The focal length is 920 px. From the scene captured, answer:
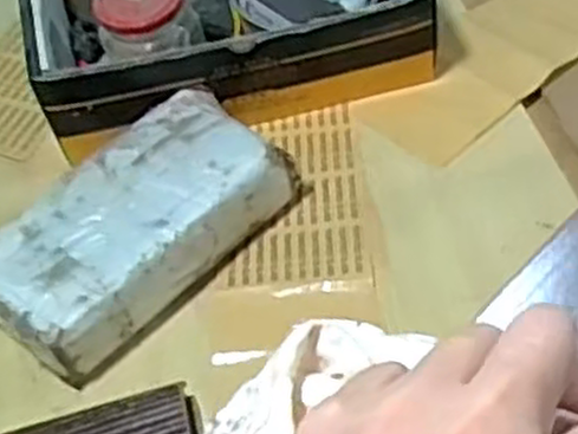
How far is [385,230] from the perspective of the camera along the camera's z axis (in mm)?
656

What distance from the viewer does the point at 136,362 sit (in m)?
0.64

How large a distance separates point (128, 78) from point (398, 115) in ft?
0.70

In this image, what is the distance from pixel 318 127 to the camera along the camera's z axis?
75.4 cm

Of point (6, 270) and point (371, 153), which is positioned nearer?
point (6, 270)

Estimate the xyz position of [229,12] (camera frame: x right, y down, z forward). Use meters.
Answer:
(-0.048, -0.170, 0.779)

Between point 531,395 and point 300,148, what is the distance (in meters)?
0.52

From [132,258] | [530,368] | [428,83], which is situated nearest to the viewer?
[530,368]

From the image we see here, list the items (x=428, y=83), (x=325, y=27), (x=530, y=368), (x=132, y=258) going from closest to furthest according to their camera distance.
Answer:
(x=530, y=368), (x=132, y=258), (x=325, y=27), (x=428, y=83)

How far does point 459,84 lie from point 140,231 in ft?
0.96

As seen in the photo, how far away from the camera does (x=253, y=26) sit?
0.76m

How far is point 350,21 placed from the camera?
0.68 metres

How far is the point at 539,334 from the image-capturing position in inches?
9.51

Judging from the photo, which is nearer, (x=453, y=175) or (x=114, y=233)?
(x=114, y=233)

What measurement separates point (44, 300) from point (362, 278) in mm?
212

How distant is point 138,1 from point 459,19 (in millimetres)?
285

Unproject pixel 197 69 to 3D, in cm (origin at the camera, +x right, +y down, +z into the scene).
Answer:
(-6.5, -10.8, 68.8)

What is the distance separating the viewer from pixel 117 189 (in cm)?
63.8

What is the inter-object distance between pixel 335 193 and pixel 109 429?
0.26 m

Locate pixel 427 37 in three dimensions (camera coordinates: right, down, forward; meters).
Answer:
(0.111, -0.144, 0.733)

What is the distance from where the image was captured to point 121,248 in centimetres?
61.3

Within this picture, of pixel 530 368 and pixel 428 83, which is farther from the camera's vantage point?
pixel 428 83

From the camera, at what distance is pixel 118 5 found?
68.7 centimetres
